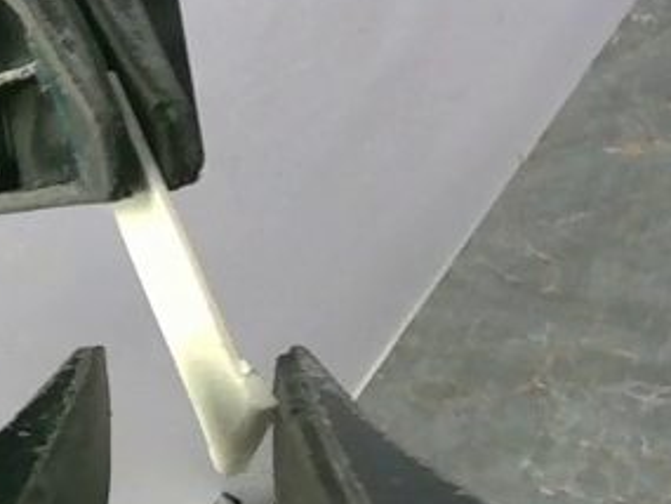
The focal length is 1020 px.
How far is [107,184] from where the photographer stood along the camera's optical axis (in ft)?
0.479

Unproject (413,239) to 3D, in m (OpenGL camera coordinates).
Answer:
(0.058, 0.010, -0.818)

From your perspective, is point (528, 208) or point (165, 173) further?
point (528, 208)

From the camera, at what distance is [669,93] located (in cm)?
64.8

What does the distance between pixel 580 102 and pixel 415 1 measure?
146 millimetres

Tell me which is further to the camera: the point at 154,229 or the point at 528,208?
the point at 528,208

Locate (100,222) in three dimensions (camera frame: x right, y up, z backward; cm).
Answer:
(-17.7, 2.2, -74.4)

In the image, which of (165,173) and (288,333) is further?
(288,333)

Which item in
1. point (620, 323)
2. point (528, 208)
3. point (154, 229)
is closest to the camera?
point (154, 229)

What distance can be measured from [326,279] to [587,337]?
271mm

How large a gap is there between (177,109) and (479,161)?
26.96 inches

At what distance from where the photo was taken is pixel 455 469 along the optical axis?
605 mm

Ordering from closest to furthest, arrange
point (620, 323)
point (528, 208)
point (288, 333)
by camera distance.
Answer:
point (620, 323), point (528, 208), point (288, 333)

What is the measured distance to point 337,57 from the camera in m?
0.768

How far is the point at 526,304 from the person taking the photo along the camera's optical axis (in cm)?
64.3

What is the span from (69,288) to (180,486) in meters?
0.190

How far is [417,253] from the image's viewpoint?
821mm

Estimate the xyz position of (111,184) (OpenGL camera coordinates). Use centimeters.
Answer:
(-3.3, 1.0, -14.6)

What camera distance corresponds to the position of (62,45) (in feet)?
0.502

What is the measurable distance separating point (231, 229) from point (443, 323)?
179mm

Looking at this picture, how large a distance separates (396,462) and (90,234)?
2.203 feet

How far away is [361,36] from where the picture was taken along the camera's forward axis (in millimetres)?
770

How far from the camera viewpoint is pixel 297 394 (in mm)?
122
